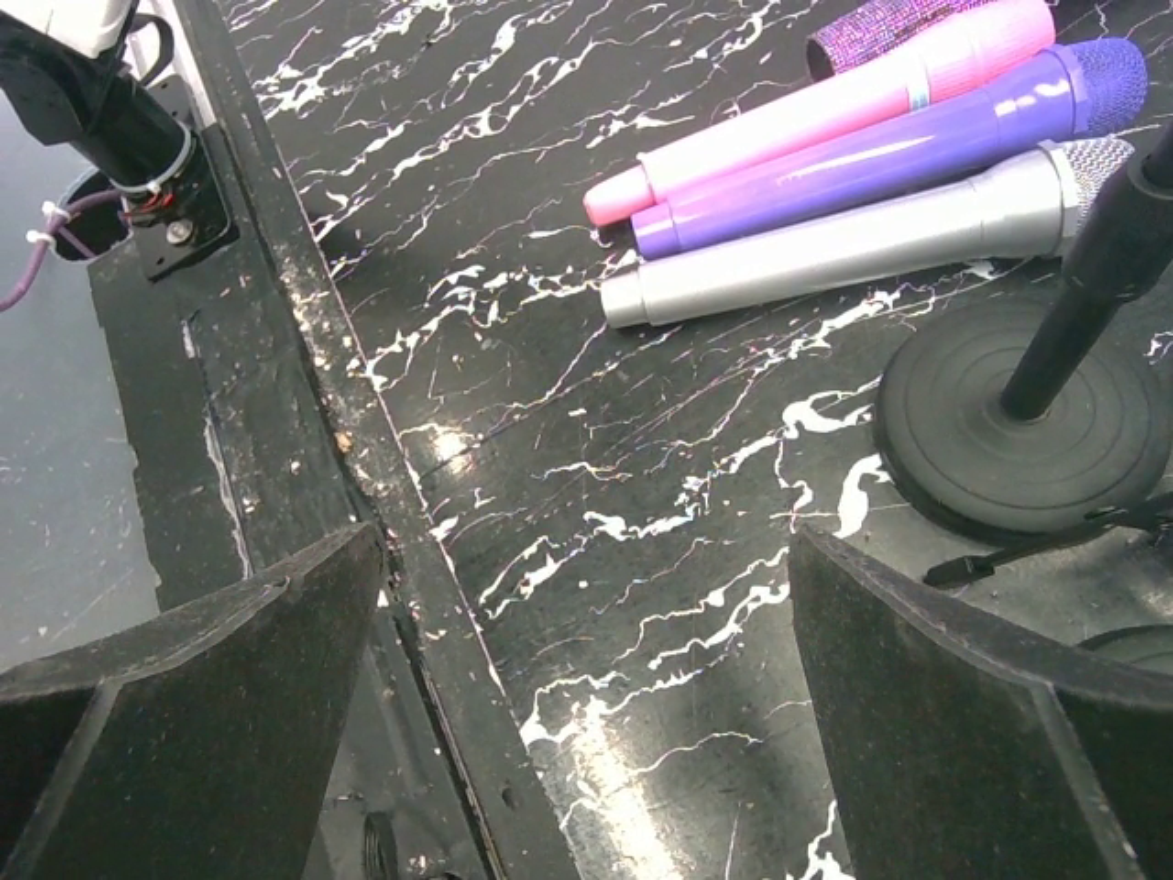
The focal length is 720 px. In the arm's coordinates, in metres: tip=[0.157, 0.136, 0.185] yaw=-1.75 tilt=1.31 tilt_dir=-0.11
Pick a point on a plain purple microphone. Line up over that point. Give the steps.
Plain purple microphone: at (1082, 90)
Spot straight below the gripper: (684, 663)
Offset right in the picture ≈ 0.193 m
Offset up in the picture ≈ 0.225 m
Picture right, in the arm's axes = (cos(yaw), sin(yaw)) = (cos(-1.75), sin(-1.75)) = (-0.178, -0.984)
Picture up, in the arm's axes = (-sin(yaw), cos(yaw)) = (0.984, -0.178)
Move = offset right × picture right + offset up × picture up = 0.193 × (-0.178, -0.984) + 0.225 × (0.984, -0.178) = (0.187, -0.230) m
Target = tip + move = (0.157, 0.136) + (0.187, -0.230) = (0.344, -0.094) m
Distance to move = √(0.187² + (-0.230)²) = 0.296 m
Lined up before the move (within 0.02 m)? 0.296 ≥ 0.02, so no
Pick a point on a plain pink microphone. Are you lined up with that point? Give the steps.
Plain pink microphone: at (955, 55)
Spot straight below the gripper: (684, 663)
Offset right in the picture ≈ 0.152 m
Offset up in the picture ≈ 0.267 m
Picture right, in the arm's axes = (cos(yaw), sin(yaw)) = (cos(-1.75), sin(-1.75)) = (-0.178, -0.984)
Picture up, in the arm's axes = (-sin(yaw), cos(yaw)) = (0.984, -0.178)
Move = offset right × picture right + offset up × picture up = 0.152 × (-0.178, -0.984) + 0.267 × (0.984, -0.178) = (0.236, -0.197) m
Target = tip + move = (0.157, 0.136) + (0.236, -0.197) = (0.393, -0.061) m
Distance to move = √(0.236² + (-0.197)²) = 0.307 m
Lined up (within 0.02 m)? 0.307 ≥ 0.02, so no
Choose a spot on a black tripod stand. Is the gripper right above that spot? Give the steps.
Black tripod stand: at (1019, 429)
Spot straight below the gripper: (684, 663)
Offset right in the picture ≈ 0.143 m
Offset up in the picture ≈ 0.082 m
Picture right, in the arm's axes = (cos(yaw), sin(yaw)) = (cos(-1.75), sin(-1.75)) = (-0.178, -0.984)
Picture up, in the arm's axes = (-sin(yaw), cos(yaw)) = (0.984, -0.178)
Move = offset right × picture right + offset up × picture up = 0.143 × (-0.178, -0.984) + 0.082 × (0.984, -0.178) = (0.055, -0.155) m
Target = tip + move = (0.157, 0.136) + (0.055, -0.155) = (0.212, -0.019) m
Distance to move = √(0.055² + (-0.155)²) = 0.164 m
Lined up (within 0.02 m)? 0.164 ≥ 0.02, so no
